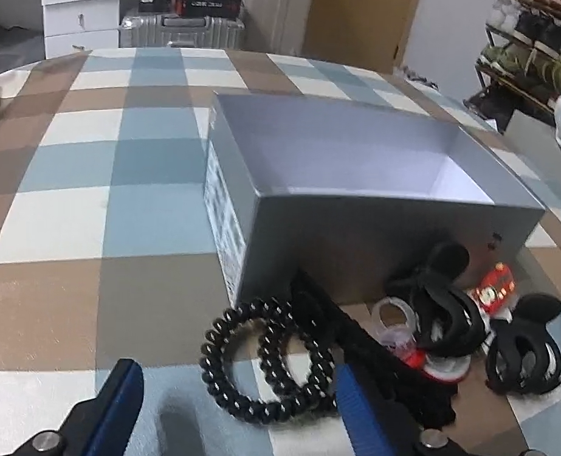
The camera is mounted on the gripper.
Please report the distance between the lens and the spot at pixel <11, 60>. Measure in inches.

49.6in.

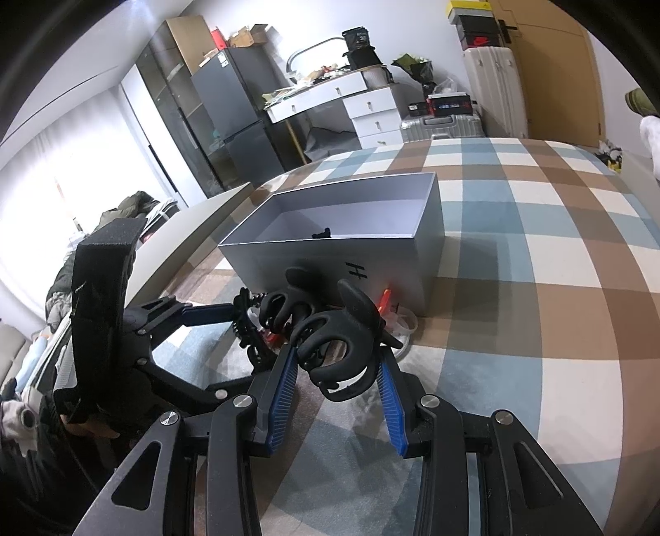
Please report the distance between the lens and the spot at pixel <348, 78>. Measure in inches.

48.1in.

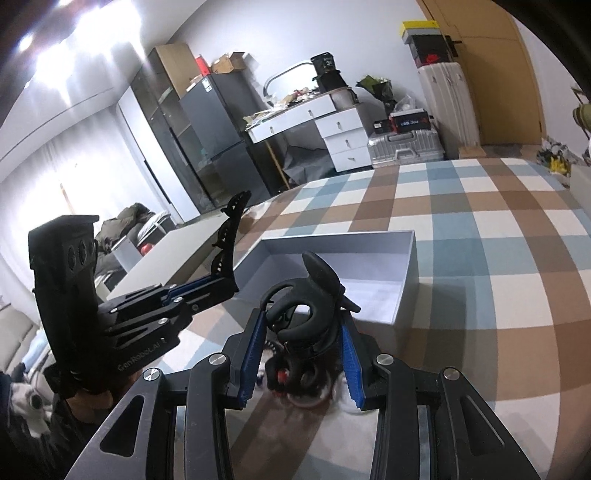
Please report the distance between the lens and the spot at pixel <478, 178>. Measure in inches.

12.1in.

